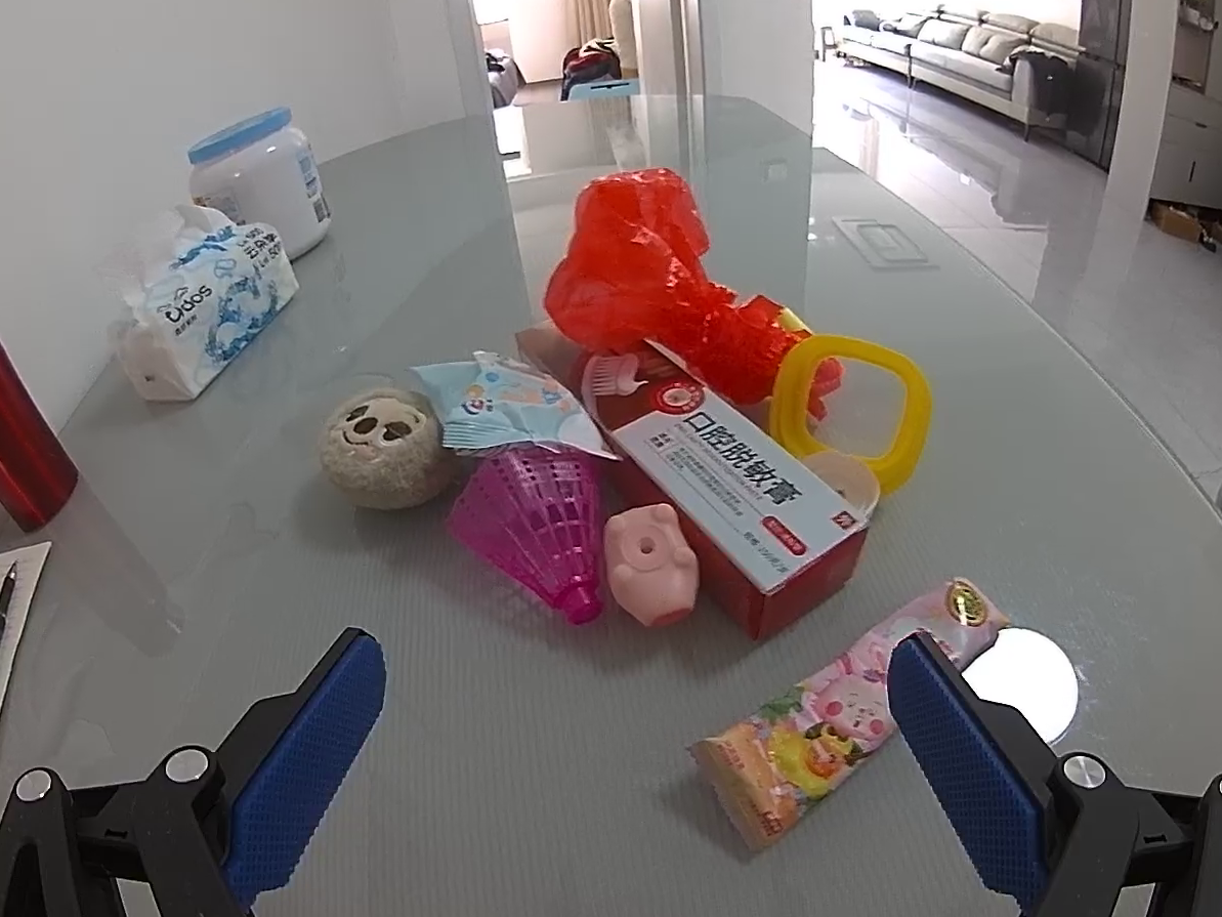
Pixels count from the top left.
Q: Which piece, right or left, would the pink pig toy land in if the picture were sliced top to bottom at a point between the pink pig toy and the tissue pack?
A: Right
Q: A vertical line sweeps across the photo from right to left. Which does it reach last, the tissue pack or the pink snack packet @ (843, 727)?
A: The tissue pack
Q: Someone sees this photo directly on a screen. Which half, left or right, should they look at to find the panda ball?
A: Left
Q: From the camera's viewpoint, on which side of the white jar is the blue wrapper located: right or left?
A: Right
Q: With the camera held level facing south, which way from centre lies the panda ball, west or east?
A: East
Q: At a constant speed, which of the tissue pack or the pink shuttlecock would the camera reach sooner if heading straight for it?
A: The pink shuttlecock
